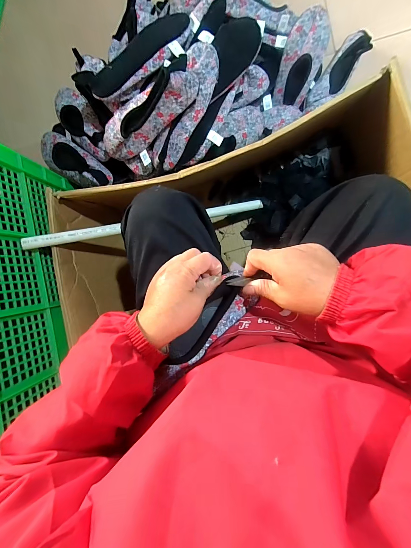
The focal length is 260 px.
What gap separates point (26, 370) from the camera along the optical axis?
506mm

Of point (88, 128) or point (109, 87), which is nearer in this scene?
point (109, 87)

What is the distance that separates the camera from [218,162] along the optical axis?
524mm

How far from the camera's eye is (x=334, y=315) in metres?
0.27

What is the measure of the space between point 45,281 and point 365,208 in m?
0.66

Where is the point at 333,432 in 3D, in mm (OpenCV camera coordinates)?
(97, 120, 196)

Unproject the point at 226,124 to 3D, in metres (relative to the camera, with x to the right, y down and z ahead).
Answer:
(0.050, -0.355, 0.612)

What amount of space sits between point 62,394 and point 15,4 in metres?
1.53

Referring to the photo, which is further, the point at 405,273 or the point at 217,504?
the point at 405,273

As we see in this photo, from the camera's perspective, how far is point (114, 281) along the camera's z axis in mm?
733

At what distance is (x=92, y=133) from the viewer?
2.201 feet

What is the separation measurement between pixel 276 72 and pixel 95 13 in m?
1.14

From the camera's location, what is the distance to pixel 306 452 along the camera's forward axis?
17.0 centimetres

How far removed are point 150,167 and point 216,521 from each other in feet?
2.18

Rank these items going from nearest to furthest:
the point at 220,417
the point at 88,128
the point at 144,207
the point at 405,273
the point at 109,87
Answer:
the point at 220,417 < the point at 405,273 < the point at 144,207 < the point at 109,87 < the point at 88,128

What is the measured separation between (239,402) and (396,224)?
38.4cm

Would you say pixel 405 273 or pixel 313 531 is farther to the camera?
pixel 405 273

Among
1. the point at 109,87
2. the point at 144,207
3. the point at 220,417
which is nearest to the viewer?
the point at 220,417

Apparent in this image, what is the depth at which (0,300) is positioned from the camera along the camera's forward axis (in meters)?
0.48

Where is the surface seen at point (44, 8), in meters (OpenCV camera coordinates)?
(-0.685, -1.127, 1.098)

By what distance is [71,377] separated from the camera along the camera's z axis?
28.6 cm

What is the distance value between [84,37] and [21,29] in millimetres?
273

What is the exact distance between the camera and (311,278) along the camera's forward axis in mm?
273
